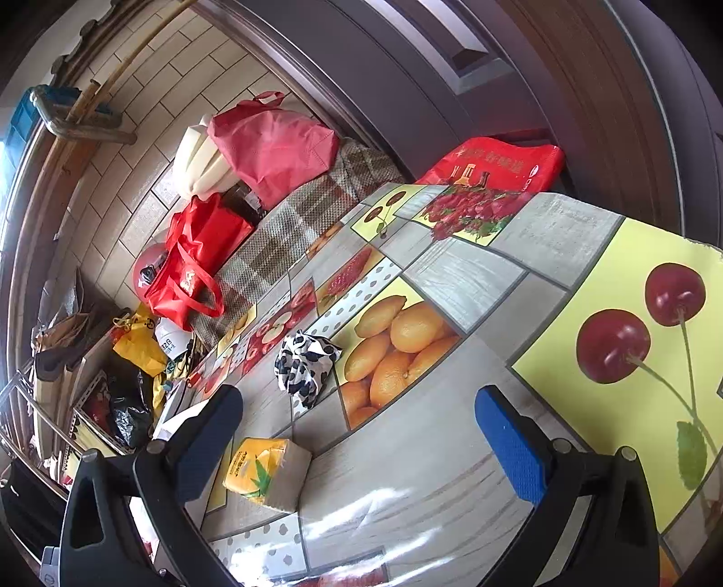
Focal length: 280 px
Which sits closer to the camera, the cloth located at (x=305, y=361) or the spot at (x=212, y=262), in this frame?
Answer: the cloth located at (x=305, y=361)
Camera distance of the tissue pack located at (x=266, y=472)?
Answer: 15.1cm
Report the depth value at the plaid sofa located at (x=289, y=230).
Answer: 67.5cm
